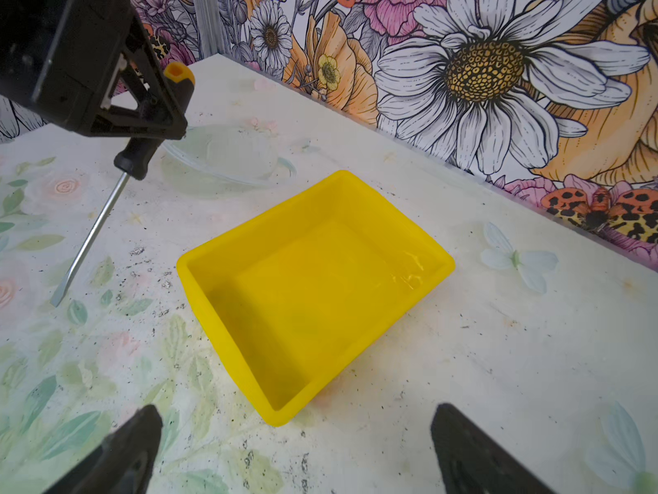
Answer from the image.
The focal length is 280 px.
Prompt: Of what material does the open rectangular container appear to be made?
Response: Plastic

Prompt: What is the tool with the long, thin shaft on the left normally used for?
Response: Turning screws

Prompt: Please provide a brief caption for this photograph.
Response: Screwdriver held near an empty yellow tray

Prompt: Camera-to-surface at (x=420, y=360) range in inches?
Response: around 12.6 inches

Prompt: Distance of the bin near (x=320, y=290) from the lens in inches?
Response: around 13.6 inches

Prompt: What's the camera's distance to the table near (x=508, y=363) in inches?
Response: around 13.2 inches

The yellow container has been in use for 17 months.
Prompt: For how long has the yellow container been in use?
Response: The yellow container has been in use for 17 months.

